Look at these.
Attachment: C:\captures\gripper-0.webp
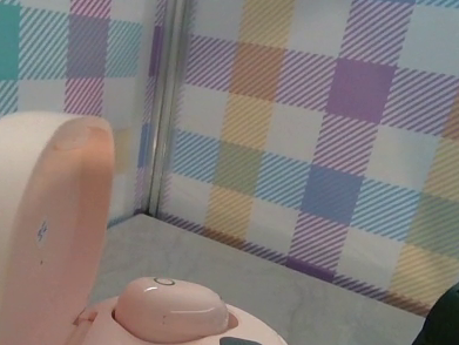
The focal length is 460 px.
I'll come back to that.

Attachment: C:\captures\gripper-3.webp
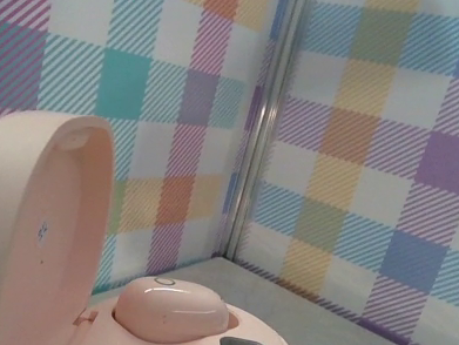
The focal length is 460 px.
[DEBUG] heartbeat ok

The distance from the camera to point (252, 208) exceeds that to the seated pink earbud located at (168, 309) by 0.904 meters.
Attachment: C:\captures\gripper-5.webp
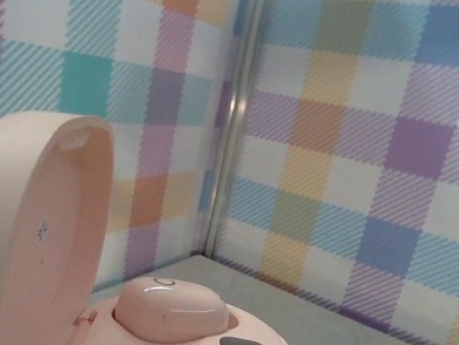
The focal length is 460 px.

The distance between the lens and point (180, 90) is 0.794 meters.
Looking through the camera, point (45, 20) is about 0.529 meters away.
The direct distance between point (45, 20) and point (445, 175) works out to 0.644 meters.
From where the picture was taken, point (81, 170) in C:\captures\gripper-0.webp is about 0.086 meters away.
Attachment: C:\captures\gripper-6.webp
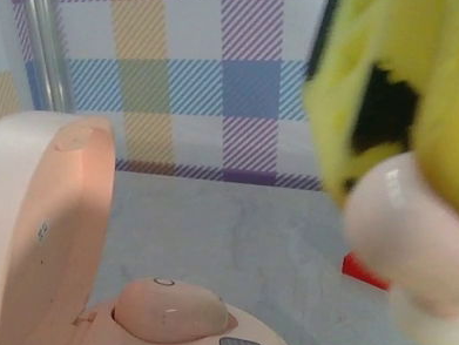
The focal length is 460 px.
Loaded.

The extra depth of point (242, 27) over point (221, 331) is 0.607 meters.
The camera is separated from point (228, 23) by 0.691 meters.
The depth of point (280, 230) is 0.575 meters.
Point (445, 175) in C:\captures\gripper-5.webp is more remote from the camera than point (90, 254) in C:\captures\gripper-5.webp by 0.696 meters.
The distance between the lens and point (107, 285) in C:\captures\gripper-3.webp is 0.705 meters.
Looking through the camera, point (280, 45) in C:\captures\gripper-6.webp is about 0.687 meters away.
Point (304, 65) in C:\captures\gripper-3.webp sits 0.922 meters from the camera.
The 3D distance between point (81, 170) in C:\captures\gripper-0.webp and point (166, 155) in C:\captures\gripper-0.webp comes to 0.835 meters.
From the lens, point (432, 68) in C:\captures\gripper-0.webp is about 0.724 meters away.
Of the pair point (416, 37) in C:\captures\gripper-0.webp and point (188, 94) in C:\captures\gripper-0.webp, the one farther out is point (188, 94) in C:\captures\gripper-0.webp.
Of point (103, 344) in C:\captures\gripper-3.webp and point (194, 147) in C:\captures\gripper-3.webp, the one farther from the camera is point (194, 147) in C:\captures\gripper-3.webp.
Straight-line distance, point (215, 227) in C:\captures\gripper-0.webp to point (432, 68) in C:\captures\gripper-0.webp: 0.456 meters.
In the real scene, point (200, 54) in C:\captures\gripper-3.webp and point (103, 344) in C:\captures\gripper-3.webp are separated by 0.703 meters, point to point.
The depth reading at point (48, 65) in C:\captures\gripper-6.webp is 0.754 meters.
